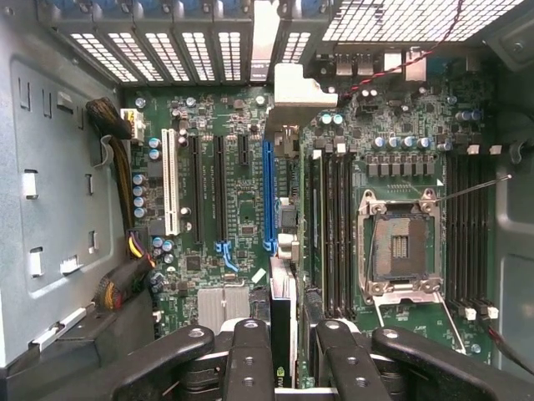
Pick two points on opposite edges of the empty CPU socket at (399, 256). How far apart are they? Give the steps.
Physical size ≈ 7.9 cm
Edge pixels: (398, 200), (400, 290)
Size in pixels = √((400 - 398)² + (290 - 200)²) = 90 px
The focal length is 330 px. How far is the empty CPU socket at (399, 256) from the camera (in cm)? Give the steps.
Depth = focal length · physical size / size in pixels = 330 · 7.9 / 90 = 29.0 cm
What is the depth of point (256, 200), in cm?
28.3
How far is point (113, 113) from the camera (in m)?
0.21
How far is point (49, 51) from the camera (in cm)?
17.7
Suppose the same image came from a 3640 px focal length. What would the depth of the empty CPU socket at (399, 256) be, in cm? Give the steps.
Depth = focal length · physical size / size in pixels = 3640 · 7.9 / 90 = 319.5 cm
